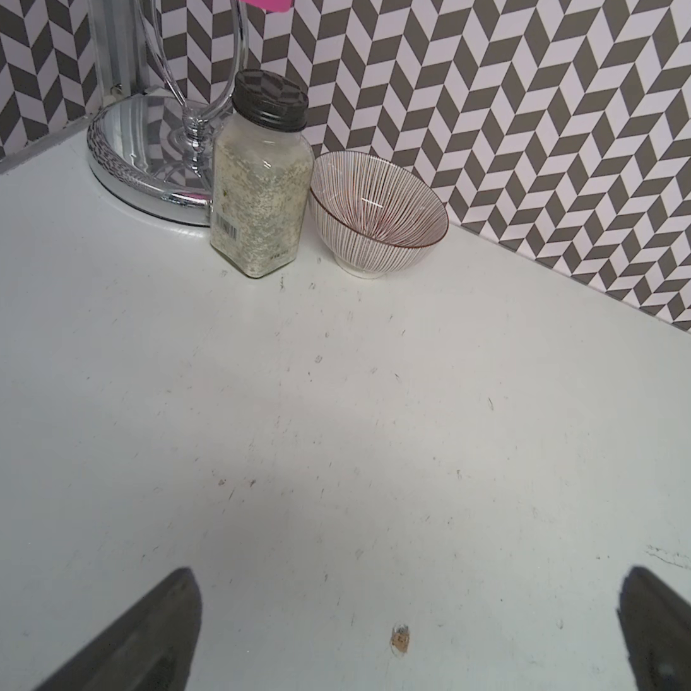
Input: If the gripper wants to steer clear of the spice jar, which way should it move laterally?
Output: right
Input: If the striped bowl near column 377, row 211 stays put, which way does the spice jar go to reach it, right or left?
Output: right
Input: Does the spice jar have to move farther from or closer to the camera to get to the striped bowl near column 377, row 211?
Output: farther
